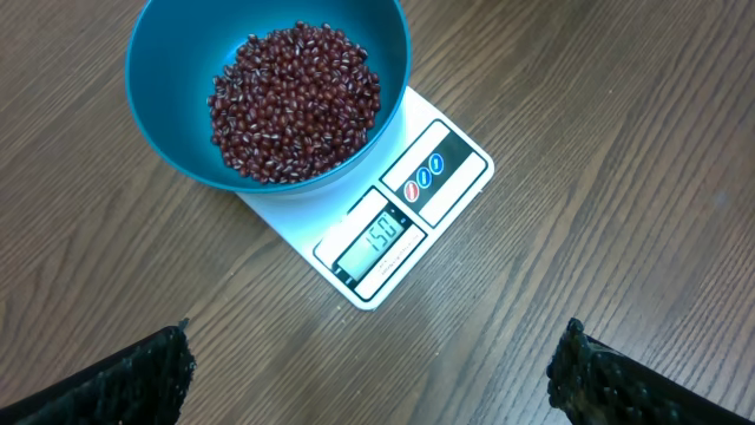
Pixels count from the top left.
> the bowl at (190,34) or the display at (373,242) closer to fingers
Closest is the display.
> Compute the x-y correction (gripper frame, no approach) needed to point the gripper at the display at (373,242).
It's 0.4 cm left and 7.1 cm down in the gripper's frame.
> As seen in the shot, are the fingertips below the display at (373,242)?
Yes.
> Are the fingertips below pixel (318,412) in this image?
No.
